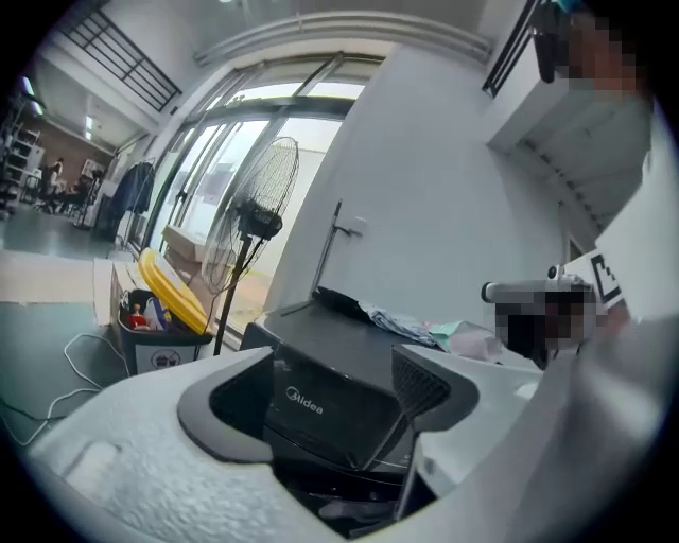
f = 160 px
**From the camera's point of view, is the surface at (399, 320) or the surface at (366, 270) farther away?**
surface at (366, 270)

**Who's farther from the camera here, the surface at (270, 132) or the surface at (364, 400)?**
surface at (270, 132)

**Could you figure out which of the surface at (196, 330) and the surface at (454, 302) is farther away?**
surface at (454, 302)

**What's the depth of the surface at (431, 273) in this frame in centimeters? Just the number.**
86

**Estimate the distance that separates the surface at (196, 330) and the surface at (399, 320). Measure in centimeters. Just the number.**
72

